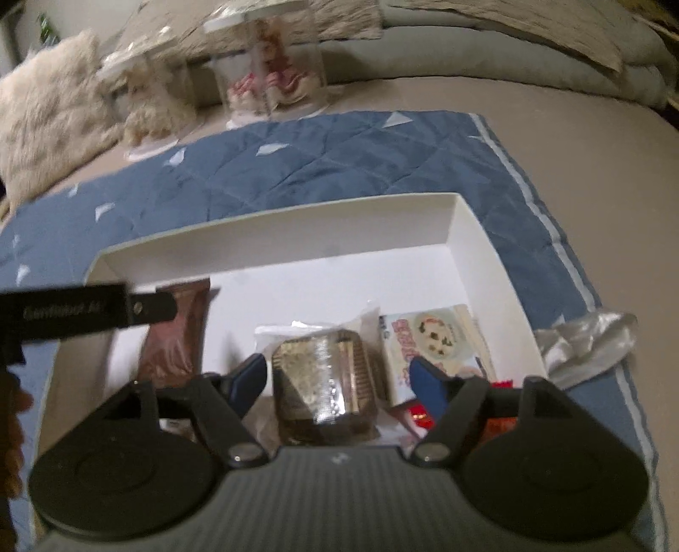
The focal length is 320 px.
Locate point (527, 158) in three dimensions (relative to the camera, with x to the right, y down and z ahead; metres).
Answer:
(0.262, -0.182, 0.356)

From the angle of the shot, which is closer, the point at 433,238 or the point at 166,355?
the point at 166,355

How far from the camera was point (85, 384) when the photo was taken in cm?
19.1

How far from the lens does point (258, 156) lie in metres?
0.367

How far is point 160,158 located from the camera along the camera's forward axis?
42.8 centimetres

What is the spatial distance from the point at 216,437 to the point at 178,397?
0.080ft

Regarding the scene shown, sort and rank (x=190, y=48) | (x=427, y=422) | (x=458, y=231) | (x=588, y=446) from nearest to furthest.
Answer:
(x=588, y=446), (x=427, y=422), (x=458, y=231), (x=190, y=48)

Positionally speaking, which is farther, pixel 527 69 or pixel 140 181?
pixel 527 69

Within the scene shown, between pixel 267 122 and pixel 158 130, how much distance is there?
0.280m

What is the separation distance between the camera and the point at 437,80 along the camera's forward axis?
23.09 inches

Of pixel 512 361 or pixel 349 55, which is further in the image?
pixel 349 55

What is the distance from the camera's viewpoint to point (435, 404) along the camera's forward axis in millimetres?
101

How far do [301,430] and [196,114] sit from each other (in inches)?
27.14

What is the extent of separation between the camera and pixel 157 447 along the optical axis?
5.2cm

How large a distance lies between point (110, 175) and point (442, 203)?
565 millimetres

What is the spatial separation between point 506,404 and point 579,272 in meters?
0.236

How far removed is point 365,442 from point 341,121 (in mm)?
406

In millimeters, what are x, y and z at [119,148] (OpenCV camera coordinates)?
(-532, -338, 565)

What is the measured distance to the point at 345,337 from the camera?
0.174 metres

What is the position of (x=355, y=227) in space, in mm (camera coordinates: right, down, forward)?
(12, -48, 244)

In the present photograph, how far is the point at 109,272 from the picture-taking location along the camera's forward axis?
246mm

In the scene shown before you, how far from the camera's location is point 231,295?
0.247 meters

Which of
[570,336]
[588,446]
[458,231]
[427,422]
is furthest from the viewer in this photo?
[458,231]
